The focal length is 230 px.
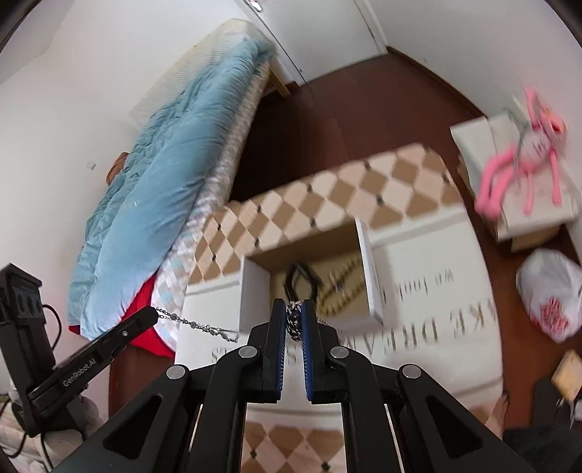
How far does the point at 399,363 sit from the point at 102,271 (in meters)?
0.678

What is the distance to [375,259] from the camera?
1.031ft

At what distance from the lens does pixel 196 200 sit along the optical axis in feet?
2.162

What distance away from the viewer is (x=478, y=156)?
1.688 feet

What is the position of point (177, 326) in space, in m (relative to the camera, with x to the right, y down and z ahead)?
(-0.264, 0.207, 0.469)

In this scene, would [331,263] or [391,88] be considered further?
[391,88]

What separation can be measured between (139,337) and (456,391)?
76.4 centimetres

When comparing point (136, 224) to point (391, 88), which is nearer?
point (136, 224)

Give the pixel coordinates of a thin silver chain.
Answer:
(194, 325)

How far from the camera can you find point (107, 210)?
82.1 centimetres

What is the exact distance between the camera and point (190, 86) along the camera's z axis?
145.2 centimetres

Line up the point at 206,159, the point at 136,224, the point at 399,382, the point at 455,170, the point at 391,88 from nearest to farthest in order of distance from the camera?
the point at 399,382 < the point at 136,224 < the point at 206,159 < the point at 455,170 < the point at 391,88

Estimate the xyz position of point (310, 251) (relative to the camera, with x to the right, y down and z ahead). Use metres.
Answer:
(0.029, 0.021, 0.339)

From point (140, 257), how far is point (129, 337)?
1.378 ft

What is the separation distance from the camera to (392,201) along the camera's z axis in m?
0.344

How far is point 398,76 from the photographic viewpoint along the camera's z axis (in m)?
1.273

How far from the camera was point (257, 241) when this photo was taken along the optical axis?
1.501 ft

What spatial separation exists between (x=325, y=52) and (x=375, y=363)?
89.84 inches
